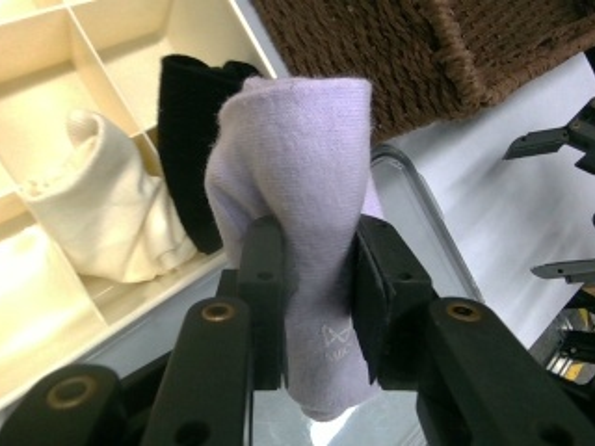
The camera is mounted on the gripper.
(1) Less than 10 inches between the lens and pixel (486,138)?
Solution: no
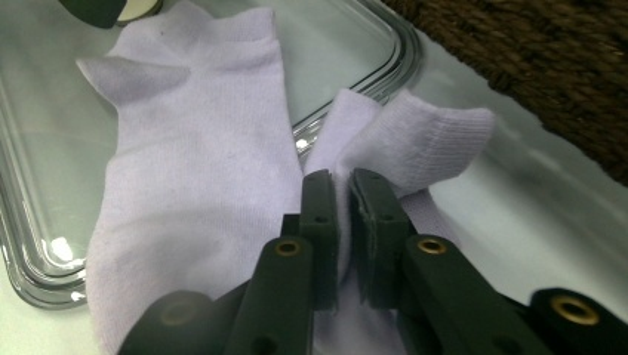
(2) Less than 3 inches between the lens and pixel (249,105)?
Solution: no
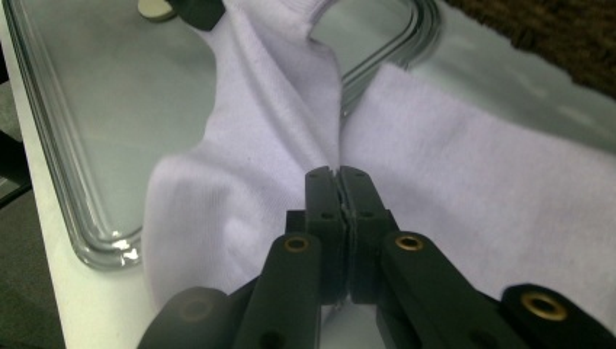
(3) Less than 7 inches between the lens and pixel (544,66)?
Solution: yes
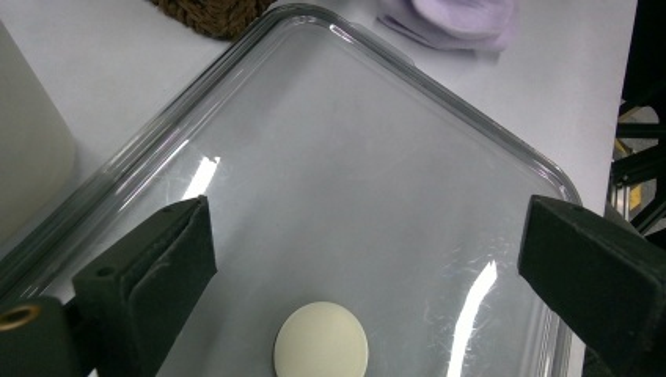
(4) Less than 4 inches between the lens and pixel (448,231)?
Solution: no
